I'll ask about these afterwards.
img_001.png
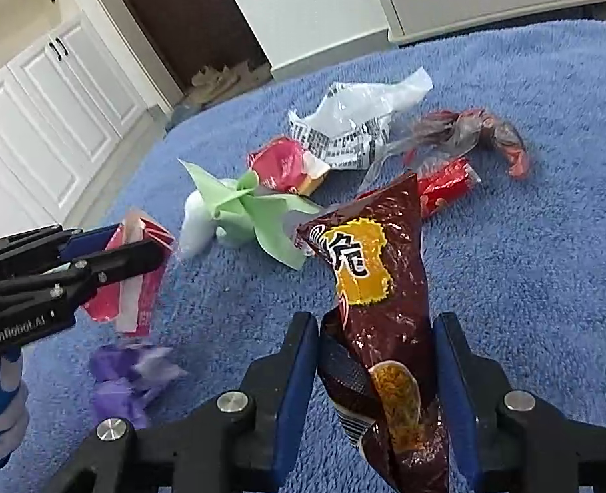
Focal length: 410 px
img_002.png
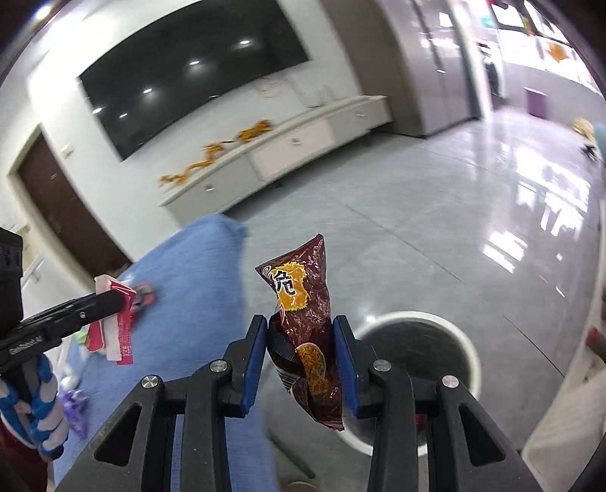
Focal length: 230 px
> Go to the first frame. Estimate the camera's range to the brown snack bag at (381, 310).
Estimated at 4.2 inches.
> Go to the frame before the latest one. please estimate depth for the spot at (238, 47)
Maybe 88.2 inches.
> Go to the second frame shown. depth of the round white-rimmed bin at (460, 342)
Its depth is about 11.4 inches.
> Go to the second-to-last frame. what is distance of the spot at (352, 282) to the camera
Its depth is about 4.4 inches.
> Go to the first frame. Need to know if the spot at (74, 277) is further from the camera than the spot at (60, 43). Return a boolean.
false
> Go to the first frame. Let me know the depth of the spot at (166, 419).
Roughly 9.1 inches.
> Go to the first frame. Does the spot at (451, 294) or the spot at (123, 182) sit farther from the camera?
the spot at (123, 182)
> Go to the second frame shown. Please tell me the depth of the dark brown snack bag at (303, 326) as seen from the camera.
Somewhere near 4.1 inches.
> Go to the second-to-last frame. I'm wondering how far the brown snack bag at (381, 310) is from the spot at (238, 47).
The distance is about 97.8 inches.
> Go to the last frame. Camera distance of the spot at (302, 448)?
Maybe 18.4 inches.
